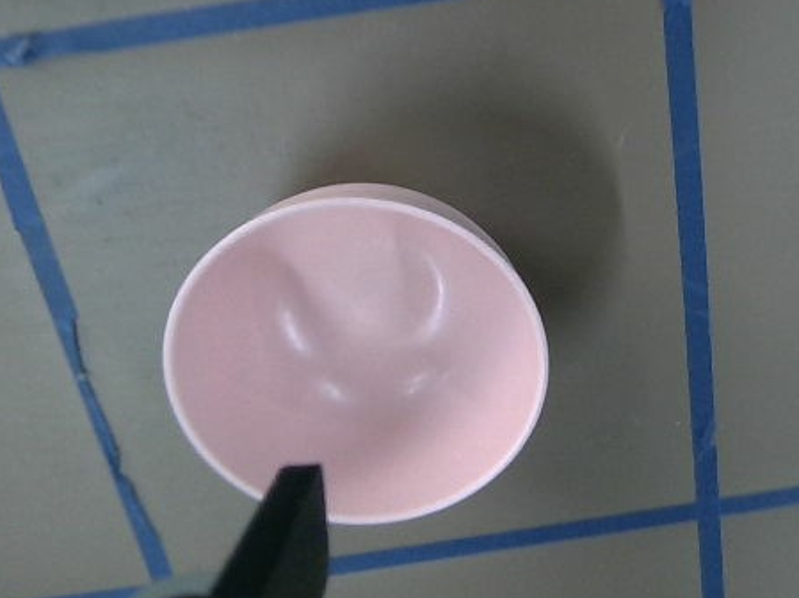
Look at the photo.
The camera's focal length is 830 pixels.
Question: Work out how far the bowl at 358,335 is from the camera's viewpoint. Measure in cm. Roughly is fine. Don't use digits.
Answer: Thirty-two centimetres.

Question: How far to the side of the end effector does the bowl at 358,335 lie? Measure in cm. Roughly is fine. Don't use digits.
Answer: Left: seven centimetres.

